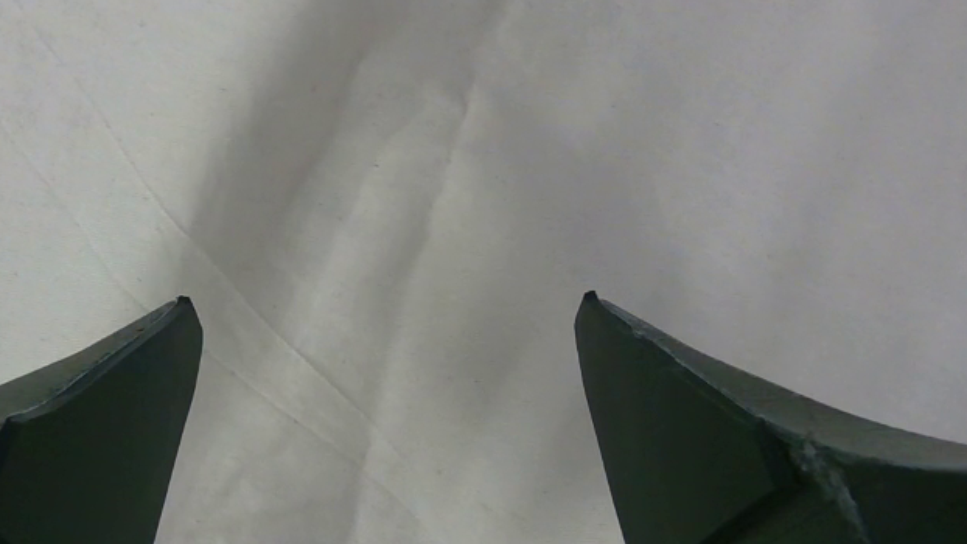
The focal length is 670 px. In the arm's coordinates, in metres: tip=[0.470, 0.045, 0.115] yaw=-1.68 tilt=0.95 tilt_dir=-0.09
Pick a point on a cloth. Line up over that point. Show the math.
Cloth: pixel (375, 103)
Spot straight below the gripper: (396, 299)
Gap right in the picture ≈ -0.008 m
Gap up in the picture ≈ 0.075 m
Picture right, in the arm's axes = (cos(yaw), sin(yaw)) = (cos(-1.68), sin(-1.68)) = (-0.109, -0.994)
Picture up, in the arm's axes = (-sin(yaw), cos(yaw)) = (0.994, -0.109)
Move = gap right × picture right + gap up × picture up = -0.008 × (-0.109, -0.994) + 0.075 × (0.994, -0.109) = (0.075, 0.000) m
Goal = tip + move = (0.470, 0.045) + (0.075, 0.000) = (0.545, 0.045) m
Length of the move = √(0.075² + 0.000²) = 0.075 m
Lined up before moving (within 0.02 m)? 0.075 ≥ 0.02, so no
